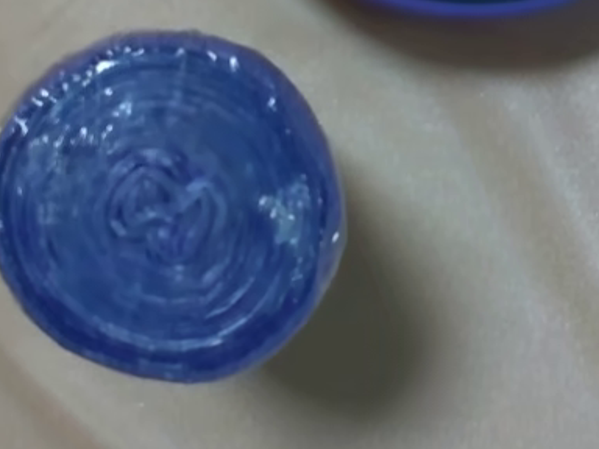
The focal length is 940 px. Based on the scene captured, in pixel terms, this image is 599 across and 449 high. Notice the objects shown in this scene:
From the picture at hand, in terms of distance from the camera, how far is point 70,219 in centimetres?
15.8

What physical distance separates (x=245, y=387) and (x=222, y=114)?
13.9cm

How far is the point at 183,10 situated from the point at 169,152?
12.0 cm

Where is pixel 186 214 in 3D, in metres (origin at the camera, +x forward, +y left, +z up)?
(0.158, 0.019, 0.002)

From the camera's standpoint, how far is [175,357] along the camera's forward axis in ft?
0.53

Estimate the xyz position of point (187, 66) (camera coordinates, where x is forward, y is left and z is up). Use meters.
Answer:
(0.156, 0.019, 0.026)

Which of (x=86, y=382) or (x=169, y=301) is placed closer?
(x=169, y=301)

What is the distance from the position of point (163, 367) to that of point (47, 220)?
1.26 inches

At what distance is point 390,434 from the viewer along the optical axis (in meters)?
0.28

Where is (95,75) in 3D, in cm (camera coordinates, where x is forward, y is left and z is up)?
(15.6, 3.4, 2.5)

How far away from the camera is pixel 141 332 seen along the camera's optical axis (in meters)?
0.16

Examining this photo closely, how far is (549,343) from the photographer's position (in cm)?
28.2

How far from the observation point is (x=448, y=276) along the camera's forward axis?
0.912ft

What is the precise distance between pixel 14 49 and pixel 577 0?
161 millimetres

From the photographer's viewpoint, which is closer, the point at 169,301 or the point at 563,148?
the point at 169,301

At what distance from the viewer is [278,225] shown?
0.522ft

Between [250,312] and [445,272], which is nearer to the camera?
[250,312]

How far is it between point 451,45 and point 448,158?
1.26 inches

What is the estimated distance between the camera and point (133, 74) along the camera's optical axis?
156 millimetres

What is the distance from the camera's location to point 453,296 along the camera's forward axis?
0.28m
